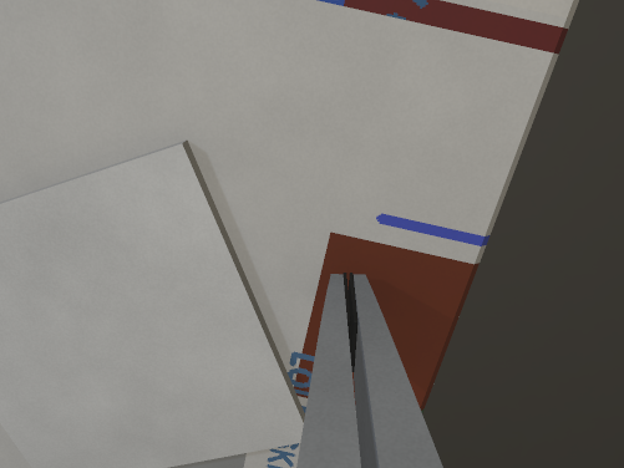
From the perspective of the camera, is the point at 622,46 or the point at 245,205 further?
the point at 622,46

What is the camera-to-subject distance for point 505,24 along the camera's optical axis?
0.404 feet

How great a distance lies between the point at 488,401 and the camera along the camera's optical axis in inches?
48.60

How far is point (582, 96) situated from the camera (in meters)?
0.943

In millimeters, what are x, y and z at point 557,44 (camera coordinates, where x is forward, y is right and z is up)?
(124, 59, 46)

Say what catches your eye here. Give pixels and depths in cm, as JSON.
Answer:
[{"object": "tile", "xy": [131, 326], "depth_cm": 16.4}]

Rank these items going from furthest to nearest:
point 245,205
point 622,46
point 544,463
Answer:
point 544,463 > point 622,46 > point 245,205

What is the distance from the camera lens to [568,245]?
1.060 m

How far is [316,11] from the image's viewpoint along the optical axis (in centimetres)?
12.6

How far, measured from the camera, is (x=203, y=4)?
128mm

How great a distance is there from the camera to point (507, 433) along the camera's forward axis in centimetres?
126.8

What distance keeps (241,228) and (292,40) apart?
5.4 centimetres

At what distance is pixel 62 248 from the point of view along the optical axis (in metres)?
0.155

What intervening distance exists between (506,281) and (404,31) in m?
1.067

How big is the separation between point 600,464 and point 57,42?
1.519 m

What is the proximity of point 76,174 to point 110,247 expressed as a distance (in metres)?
0.023

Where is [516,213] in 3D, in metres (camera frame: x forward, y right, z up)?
(1.043, 0.413, 0.042)

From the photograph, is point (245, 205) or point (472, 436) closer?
point (245, 205)
